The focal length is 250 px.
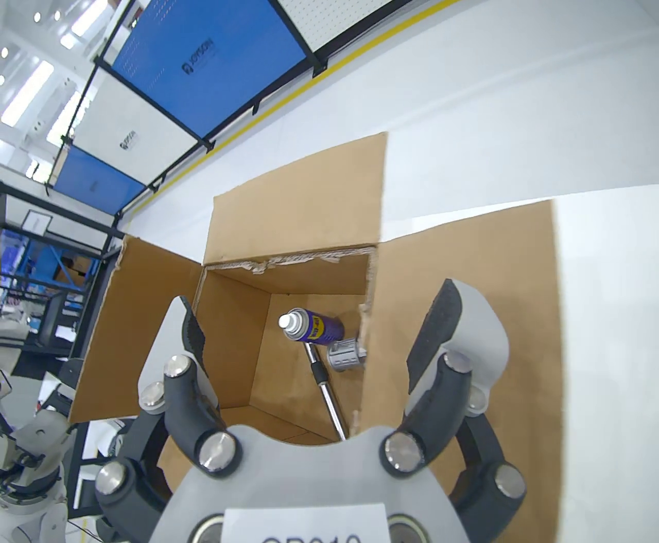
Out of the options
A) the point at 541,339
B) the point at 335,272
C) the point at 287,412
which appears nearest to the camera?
the point at 541,339

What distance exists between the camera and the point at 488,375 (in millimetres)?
77

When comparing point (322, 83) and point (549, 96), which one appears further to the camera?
point (322, 83)

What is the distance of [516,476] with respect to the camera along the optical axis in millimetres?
68

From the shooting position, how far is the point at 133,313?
1.179 feet

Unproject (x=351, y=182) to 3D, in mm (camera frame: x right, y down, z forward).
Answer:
(31, -95, 262)

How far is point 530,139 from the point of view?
873 millimetres

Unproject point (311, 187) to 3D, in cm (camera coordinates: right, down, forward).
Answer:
(-1.4, -10.1, 29.6)

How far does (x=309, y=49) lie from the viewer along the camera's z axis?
1728mm

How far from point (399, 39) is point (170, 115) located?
6.521 ft

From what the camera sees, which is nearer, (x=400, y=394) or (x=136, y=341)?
(x=400, y=394)

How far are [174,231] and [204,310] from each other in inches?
86.70

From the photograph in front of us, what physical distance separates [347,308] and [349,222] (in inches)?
7.67

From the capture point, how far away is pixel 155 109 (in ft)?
6.803

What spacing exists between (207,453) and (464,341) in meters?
0.079

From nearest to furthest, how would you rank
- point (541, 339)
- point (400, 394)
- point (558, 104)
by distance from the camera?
point (541, 339) → point (400, 394) → point (558, 104)

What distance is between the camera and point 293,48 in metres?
1.721

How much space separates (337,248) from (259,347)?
0.317 m

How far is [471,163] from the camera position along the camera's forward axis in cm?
97.8

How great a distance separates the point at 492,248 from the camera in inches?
6.07

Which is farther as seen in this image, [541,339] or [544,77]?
[544,77]

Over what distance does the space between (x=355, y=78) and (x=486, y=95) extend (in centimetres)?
90.1

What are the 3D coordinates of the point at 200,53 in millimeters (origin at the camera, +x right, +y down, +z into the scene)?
(-900, -1632, 1723)
